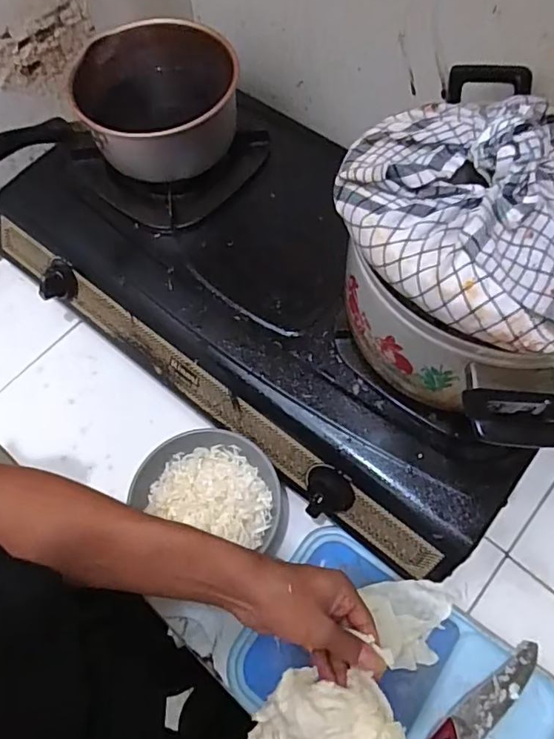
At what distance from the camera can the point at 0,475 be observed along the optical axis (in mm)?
424

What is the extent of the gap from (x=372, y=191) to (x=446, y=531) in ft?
1.041

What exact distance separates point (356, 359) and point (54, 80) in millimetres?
520

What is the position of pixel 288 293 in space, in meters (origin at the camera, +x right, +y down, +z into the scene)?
(0.013, -0.085, 0.611)

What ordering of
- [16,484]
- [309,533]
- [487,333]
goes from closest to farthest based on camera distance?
1. [487,333]
2. [16,484]
3. [309,533]

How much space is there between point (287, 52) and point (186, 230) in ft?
0.959

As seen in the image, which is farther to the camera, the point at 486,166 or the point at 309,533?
the point at 309,533

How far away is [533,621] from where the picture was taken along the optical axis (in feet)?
1.858

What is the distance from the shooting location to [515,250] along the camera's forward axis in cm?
34.1

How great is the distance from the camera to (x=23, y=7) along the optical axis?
59.9 centimetres

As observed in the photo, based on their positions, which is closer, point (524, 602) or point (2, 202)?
point (524, 602)

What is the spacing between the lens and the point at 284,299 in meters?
0.609

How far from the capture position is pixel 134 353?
659mm

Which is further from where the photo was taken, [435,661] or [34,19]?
[34,19]

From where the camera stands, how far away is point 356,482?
1.755 ft

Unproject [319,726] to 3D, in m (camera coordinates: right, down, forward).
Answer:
(0.031, 0.260, 0.389)

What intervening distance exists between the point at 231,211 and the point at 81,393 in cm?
30.1

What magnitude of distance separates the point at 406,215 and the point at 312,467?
0.970 feet

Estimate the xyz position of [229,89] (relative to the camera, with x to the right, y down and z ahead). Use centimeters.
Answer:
(-5.0, -30.0, 57.9)

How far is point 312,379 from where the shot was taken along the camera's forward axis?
564mm

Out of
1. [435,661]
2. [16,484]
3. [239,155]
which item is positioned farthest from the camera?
[239,155]

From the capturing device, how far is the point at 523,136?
1.118 ft

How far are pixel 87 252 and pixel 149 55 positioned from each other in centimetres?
24.8
